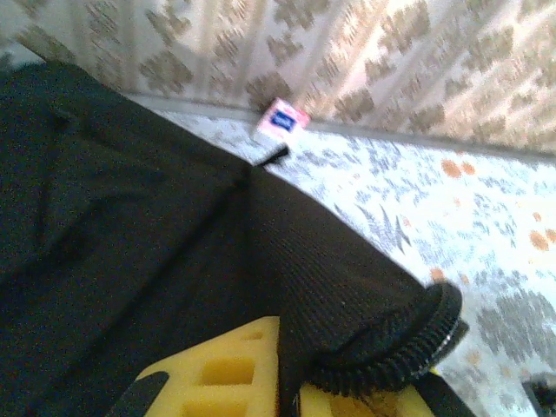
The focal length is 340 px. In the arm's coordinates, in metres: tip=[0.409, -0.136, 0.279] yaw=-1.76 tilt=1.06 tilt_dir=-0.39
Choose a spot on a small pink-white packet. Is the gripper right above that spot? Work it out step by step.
Small pink-white packet: pixel (282, 122)
Going straight down, the gripper lands at: (210, 386)
Error right in the image ≈ 0.073 m
Error up in the image ≈ 0.328 m
Image right, in the arm's axes = (cos(yaw), sin(yaw)) = (cos(-1.76), sin(-1.76)) = (-0.188, -0.982)
Image up, in the arm's axes = (-sin(yaw), cos(yaw)) = (0.982, -0.188)
Move = error right × image right + error up × image up = 0.073 × (-0.188, -0.982) + 0.328 × (0.982, -0.188) = (0.308, -0.133) m
Target = tip + move = (0.409, -0.136) + (0.308, -0.133) = (0.717, -0.269) m
Distance to move = √(0.308² + (-0.133)²) = 0.335 m
Lined up (within 0.02 m)? 0.335 ≥ 0.02, so no
